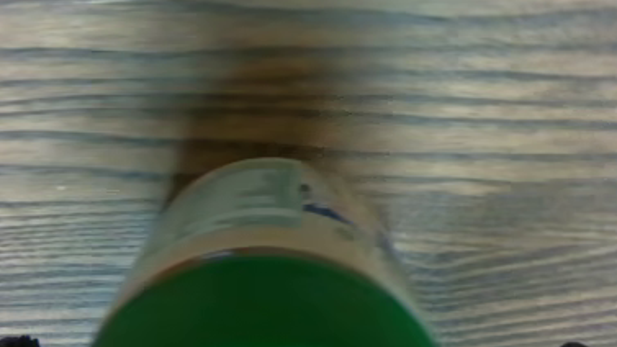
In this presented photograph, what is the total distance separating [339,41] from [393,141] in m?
0.030

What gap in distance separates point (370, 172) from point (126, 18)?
0.075m

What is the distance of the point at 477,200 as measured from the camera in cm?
15.1

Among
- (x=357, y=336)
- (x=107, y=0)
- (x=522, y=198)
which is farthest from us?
(x=522, y=198)

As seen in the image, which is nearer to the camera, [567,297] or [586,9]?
[586,9]

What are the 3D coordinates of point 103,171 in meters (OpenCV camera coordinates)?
(-0.055, -0.001, 0.143)

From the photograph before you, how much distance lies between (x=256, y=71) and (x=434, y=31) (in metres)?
0.047

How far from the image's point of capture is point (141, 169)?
0.143 metres

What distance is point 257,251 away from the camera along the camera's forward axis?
0.088 m

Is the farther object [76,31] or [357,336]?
[76,31]

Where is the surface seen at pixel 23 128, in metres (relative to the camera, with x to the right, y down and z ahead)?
(-0.075, -0.012, 0.138)

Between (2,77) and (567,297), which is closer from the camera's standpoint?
(2,77)

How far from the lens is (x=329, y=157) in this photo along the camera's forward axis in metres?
0.145

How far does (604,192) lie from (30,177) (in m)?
0.160

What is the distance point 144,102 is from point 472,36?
0.283ft

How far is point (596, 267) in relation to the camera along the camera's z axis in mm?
159

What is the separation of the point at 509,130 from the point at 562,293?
0.055 meters

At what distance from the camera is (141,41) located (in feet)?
0.437

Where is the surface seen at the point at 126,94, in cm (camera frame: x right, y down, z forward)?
(-4.7, -2.1, 13.7)

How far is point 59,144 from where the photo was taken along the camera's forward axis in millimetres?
140

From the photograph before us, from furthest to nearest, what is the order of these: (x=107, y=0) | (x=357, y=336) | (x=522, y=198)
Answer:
(x=522, y=198) → (x=107, y=0) → (x=357, y=336)

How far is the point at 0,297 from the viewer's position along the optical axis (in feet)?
0.499

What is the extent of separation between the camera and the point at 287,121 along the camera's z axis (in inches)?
5.56
